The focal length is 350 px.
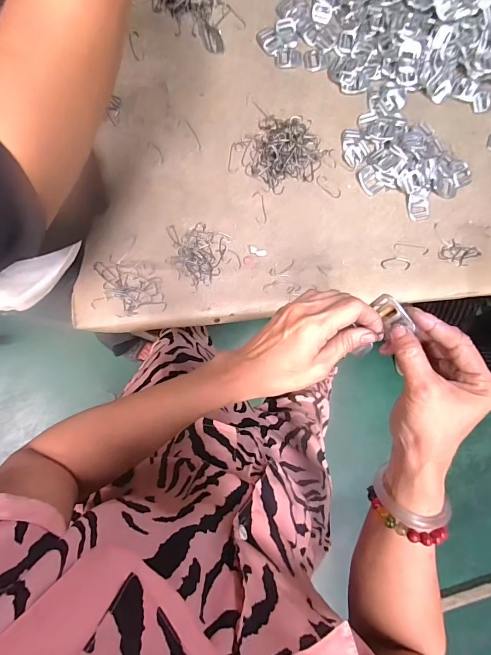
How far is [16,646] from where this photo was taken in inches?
5.50

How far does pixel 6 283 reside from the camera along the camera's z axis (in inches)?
14.47

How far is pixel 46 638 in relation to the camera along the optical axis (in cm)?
14.9

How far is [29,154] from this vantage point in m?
0.192

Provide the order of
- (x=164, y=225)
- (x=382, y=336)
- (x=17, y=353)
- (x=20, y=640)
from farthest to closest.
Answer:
(x=17, y=353)
(x=164, y=225)
(x=382, y=336)
(x=20, y=640)

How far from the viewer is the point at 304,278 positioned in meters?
0.462

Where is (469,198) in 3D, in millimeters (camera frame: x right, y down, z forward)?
(322, -185, 498)

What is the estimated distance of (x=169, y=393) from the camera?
299 mm

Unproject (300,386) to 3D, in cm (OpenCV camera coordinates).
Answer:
(4.5, 4.8, 28.3)

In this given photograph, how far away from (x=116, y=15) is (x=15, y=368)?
123.3 centimetres

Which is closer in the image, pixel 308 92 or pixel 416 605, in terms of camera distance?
pixel 416 605

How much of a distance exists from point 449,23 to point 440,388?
1.795ft

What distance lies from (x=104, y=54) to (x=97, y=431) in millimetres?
275

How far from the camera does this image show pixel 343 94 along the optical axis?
1.634 ft

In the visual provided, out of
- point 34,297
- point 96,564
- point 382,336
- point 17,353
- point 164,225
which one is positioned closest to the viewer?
point 96,564

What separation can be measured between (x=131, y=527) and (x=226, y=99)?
1.690 feet

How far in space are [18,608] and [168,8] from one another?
658 millimetres

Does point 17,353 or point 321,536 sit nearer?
point 321,536

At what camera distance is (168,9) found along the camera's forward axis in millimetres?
484

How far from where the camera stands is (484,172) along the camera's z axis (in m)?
0.505

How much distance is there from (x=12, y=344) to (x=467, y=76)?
1.344m

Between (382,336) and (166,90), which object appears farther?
(166,90)

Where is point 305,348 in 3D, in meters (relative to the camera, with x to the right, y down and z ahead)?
(0.046, 0.016, 0.266)
